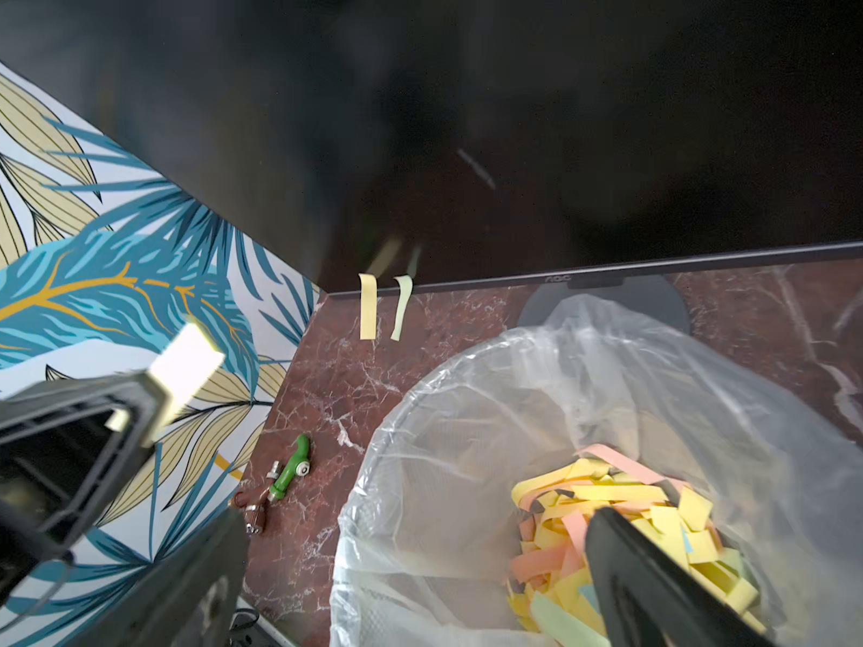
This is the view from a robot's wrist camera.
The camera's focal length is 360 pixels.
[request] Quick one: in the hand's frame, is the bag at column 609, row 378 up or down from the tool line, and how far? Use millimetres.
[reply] down 28 mm
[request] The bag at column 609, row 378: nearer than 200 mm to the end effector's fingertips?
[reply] yes
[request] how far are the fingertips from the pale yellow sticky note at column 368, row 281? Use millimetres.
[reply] around 350 mm
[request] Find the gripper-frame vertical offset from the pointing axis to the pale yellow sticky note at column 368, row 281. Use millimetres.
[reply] down 68 mm
